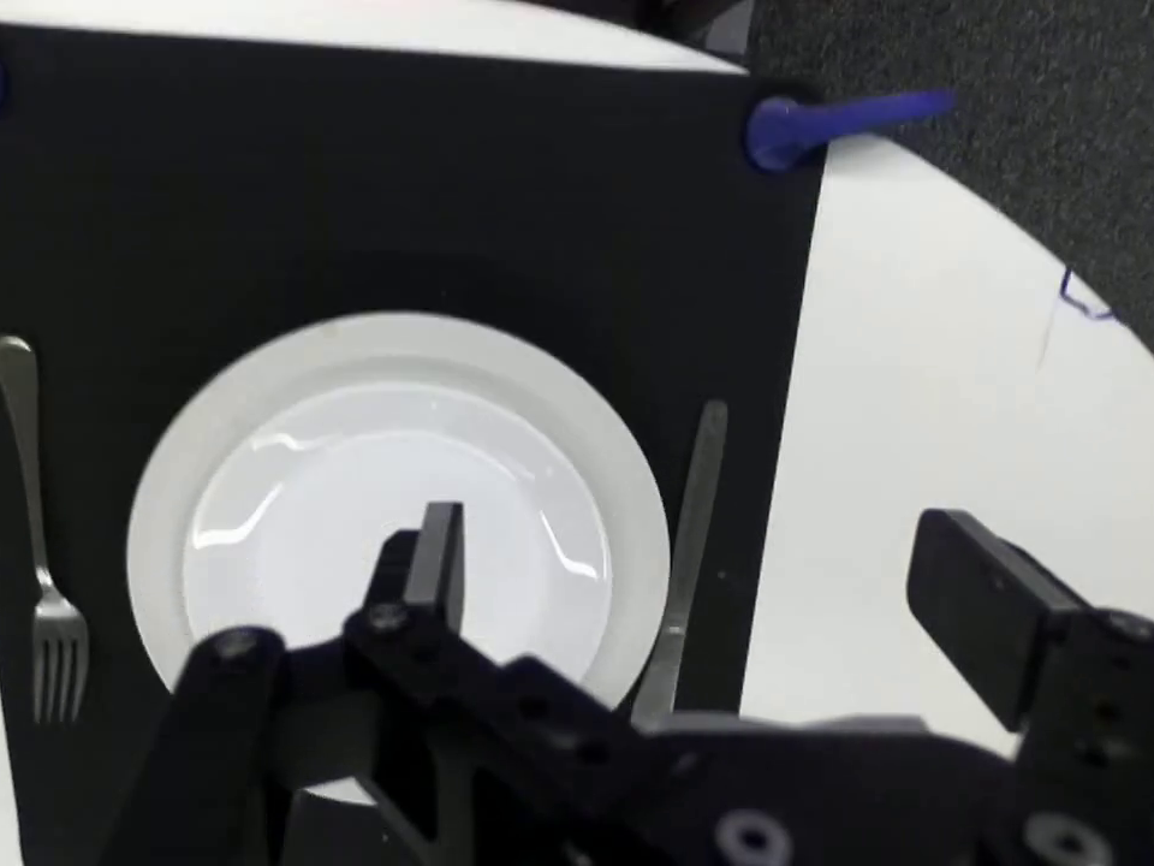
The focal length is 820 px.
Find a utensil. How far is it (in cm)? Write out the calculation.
Position in the image: (61, 641)
Edge pixels: (21, 338), (66, 722)
Span in pixels = √((66 - 21)² + (722 - 338)²) = 387 px
True span ≈ 19.2 cm
Depth = focal length · true span / span in pixels = 820 · 19.2 / 387 = 40.7 cm
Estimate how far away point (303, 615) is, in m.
0.387
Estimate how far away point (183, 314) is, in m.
0.361
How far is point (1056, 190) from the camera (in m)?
1.123
